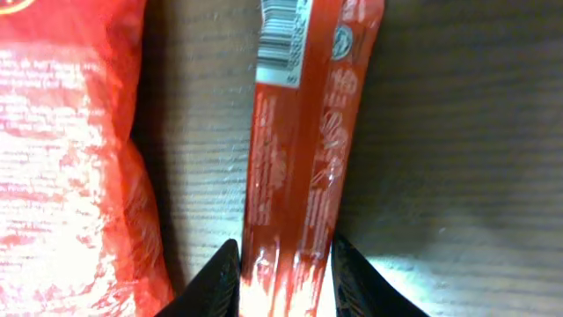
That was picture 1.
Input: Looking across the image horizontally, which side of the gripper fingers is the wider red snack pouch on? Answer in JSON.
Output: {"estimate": "left"}
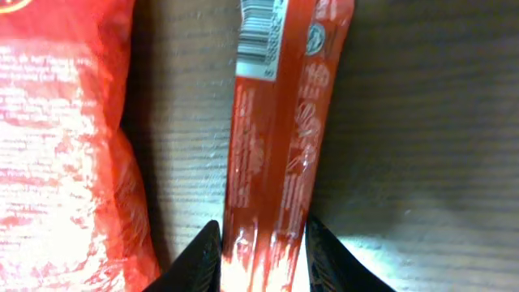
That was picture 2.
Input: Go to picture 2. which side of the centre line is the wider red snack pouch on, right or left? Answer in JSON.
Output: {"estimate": "left"}
